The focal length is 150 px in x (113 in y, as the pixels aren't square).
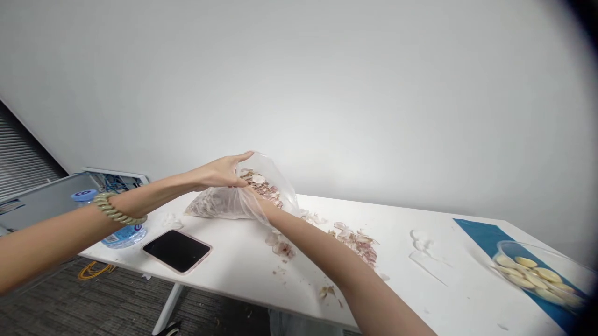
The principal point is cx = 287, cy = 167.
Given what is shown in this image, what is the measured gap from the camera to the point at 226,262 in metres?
0.327

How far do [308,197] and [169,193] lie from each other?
0.485 metres

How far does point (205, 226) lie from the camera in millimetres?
424

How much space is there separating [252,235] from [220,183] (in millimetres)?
274

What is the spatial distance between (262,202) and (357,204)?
404 mm

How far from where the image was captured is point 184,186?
19.7 centimetres

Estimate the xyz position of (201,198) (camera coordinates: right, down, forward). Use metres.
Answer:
(-0.242, 0.116, 0.414)

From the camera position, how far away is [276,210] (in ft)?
0.980

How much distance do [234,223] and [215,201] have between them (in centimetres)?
12.8

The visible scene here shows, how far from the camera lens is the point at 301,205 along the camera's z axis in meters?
0.523

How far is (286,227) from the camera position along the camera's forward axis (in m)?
0.262

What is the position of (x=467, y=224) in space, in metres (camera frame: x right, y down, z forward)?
(0.586, 0.244, 0.477)

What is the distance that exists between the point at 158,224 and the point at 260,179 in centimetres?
34.2

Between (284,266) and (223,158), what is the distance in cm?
33.3

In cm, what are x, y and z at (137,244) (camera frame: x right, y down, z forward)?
(-36.9, 25.4, 36.3)

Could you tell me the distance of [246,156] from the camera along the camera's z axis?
0.284 metres

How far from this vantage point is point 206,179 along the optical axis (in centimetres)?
20.6

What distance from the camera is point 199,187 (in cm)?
21.6
